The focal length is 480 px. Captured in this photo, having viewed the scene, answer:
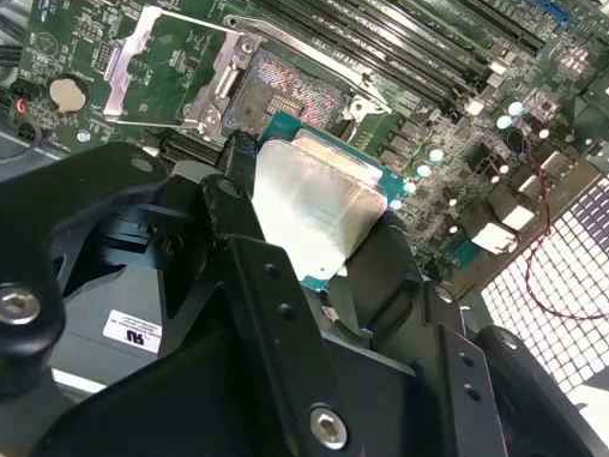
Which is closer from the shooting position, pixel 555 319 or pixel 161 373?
pixel 161 373

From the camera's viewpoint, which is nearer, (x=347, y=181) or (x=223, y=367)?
(x=223, y=367)

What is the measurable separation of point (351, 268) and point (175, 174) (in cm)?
6.5

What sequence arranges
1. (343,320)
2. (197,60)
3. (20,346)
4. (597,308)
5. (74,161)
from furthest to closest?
(343,320) → (197,60) → (597,308) → (74,161) → (20,346)

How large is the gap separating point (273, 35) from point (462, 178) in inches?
5.77

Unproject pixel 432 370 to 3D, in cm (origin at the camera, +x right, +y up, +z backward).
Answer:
(2.4, -2.7, -9.1)

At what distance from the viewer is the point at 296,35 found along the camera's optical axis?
0.249 meters

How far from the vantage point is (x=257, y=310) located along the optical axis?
75 mm

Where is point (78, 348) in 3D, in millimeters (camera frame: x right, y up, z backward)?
(-98, -52, -201)

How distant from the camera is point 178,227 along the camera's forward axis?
104 millimetres

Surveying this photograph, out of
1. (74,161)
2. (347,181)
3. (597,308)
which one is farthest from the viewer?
(597,308)

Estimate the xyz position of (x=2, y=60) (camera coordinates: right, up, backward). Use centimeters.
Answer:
(-17.4, 9.7, -26.2)

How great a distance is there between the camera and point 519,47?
0.820 feet

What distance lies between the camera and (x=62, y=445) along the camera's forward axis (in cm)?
5.2

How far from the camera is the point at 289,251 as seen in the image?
153 millimetres

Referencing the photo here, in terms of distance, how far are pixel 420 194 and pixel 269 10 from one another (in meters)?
0.148

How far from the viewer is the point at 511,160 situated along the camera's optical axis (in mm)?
297

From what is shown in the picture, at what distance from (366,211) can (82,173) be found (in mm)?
84

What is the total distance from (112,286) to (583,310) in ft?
0.778

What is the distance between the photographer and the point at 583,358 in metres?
0.233

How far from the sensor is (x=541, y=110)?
0.279m

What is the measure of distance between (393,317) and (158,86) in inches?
8.07
